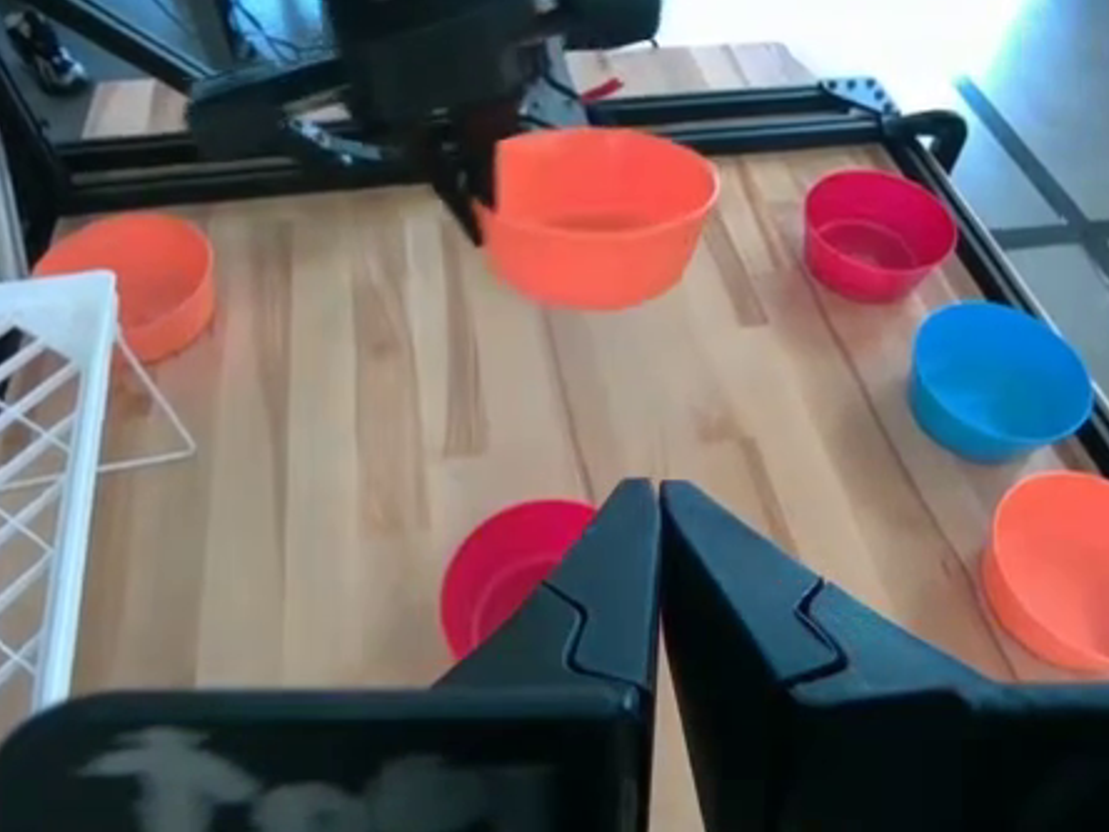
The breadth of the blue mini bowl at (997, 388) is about 0.121 meters.
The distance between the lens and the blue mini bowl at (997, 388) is 0.581 meters.
